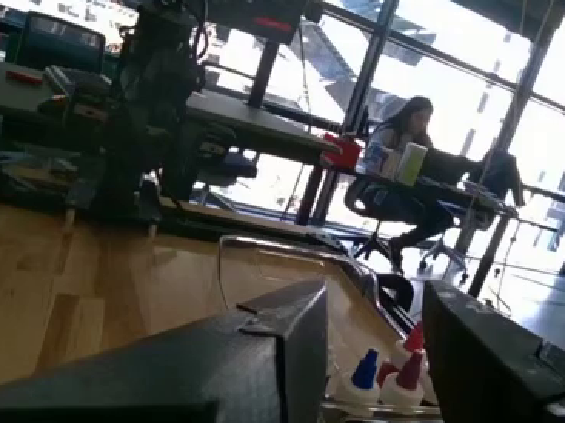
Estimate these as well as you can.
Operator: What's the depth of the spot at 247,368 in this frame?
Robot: Somewhere near 6 centimetres.
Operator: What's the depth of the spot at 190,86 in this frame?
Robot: Somewhere near 58 centimetres.
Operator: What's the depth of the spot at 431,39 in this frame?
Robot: Somewhere near 367 centimetres.
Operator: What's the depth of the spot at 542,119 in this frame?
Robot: Somewhere near 406 centimetres.
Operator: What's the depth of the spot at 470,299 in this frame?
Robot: Somewhere near 9 centimetres.
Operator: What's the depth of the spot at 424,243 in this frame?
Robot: Somewhere near 366 centimetres.
